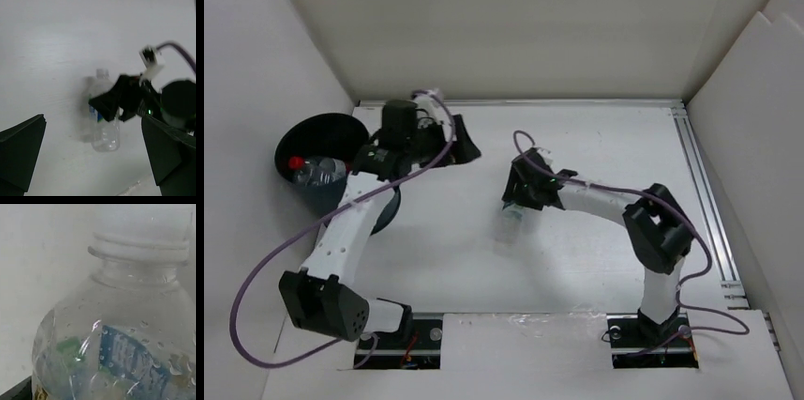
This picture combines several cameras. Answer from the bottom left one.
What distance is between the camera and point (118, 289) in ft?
0.384

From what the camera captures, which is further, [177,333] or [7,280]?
[7,280]

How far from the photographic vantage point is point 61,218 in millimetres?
186

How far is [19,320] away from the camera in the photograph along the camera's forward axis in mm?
216

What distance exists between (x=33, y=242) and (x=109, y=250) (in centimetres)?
9.7

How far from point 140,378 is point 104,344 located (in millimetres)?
15

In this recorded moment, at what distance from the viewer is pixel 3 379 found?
0.234 m

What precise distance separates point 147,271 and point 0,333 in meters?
0.138

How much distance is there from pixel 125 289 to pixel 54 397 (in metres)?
0.041

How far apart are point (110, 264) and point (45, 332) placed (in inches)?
1.28

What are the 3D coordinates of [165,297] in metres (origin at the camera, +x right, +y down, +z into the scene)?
(0.022, -0.002, 0.116)

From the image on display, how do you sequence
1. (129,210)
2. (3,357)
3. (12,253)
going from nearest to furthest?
(129,210) → (12,253) → (3,357)

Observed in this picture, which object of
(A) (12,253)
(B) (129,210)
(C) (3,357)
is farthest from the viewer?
(C) (3,357)

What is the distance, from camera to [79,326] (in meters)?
0.115

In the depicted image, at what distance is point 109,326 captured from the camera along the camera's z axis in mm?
110

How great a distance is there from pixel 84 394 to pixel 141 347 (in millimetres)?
22

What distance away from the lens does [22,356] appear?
22.1cm

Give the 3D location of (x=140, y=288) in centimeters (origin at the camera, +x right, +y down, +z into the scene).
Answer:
(1.4, -0.4, 11.6)

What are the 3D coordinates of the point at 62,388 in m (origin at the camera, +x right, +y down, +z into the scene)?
(-0.011, 0.026, 0.108)

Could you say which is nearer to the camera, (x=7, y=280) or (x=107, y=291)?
(x=107, y=291)

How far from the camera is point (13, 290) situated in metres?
0.213

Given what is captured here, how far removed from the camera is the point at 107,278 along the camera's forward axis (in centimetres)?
12.0
